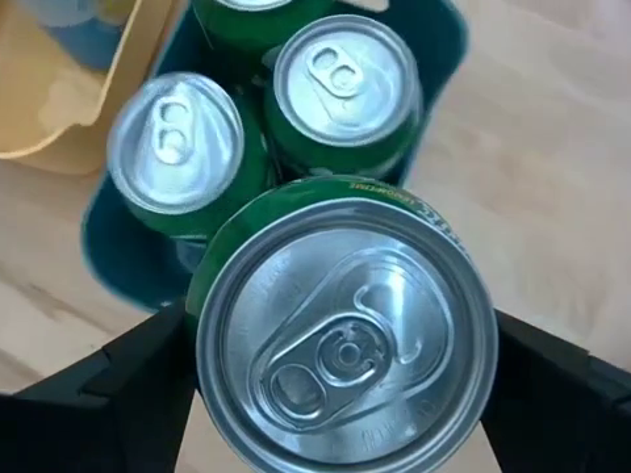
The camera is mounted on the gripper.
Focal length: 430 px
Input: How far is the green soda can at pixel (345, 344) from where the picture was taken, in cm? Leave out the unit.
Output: 8.2
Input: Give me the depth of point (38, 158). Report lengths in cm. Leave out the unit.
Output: 23.3
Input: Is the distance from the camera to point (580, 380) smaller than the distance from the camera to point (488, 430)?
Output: Yes
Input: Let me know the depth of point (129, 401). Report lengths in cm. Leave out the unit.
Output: 6.3
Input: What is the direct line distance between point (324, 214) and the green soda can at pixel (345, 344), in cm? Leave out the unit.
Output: 2.5
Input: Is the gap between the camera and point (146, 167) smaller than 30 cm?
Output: Yes
